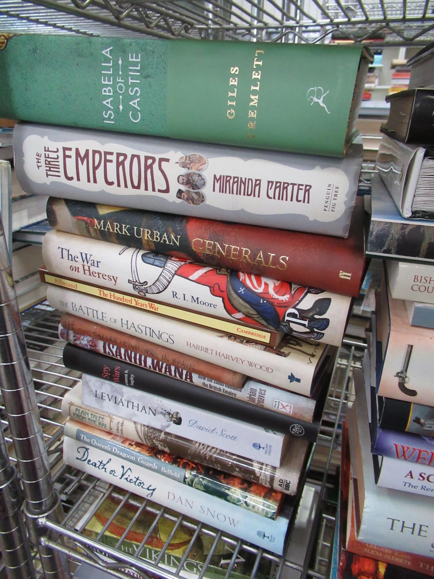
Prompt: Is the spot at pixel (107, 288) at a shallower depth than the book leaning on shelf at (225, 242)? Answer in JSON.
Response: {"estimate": false}

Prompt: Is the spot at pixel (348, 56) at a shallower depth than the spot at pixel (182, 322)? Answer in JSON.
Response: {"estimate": true}

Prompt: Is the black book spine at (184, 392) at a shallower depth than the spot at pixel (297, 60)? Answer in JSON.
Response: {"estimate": false}

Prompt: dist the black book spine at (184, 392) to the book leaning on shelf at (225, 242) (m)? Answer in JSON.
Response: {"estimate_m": 0.134}

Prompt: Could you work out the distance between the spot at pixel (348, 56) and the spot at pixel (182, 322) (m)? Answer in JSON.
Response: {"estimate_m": 0.229}

